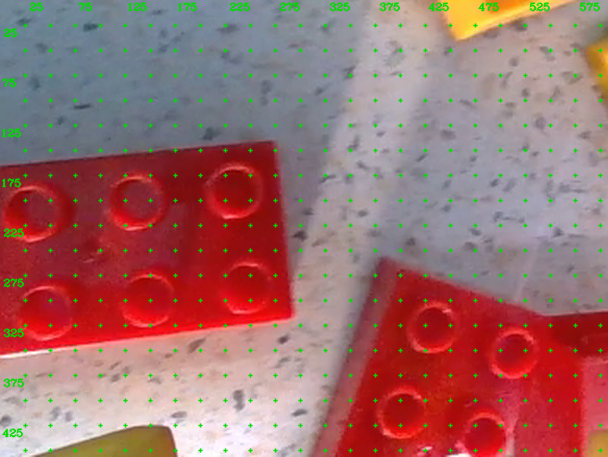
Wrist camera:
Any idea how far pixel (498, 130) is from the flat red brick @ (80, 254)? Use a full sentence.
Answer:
A string stretched from pixel (498, 130) to the flat red brick @ (80, 254) would measure 8.5 centimetres.
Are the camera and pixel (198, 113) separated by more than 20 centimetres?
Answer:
no
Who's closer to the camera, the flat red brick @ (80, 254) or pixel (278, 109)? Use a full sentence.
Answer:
Between pixel (278, 109) and the flat red brick @ (80, 254), the nearer to the camera turns out to be the flat red brick @ (80, 254).
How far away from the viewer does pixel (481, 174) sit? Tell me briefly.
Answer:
The depth of pixel (481, 174) is 13.7 centimetres.
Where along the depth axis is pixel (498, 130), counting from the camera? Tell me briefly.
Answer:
The distance between the lens and pixel (498, 130) is 13.7 centimetres.
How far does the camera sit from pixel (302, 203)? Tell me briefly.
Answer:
Pixel (302, 203) lies at roughly 13.5 centimetres from the camera.
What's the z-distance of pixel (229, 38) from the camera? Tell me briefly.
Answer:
The scene depth at pixel (229, 38) is 13.1 centimetres.
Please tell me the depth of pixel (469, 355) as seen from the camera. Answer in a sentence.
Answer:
The distance between the camera and pixel (469, 355) comes out to 11.8 centimetres.
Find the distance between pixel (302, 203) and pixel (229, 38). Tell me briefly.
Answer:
From pixel (302, 203) to pixel (229, 38) it is 3.5 centimetres.
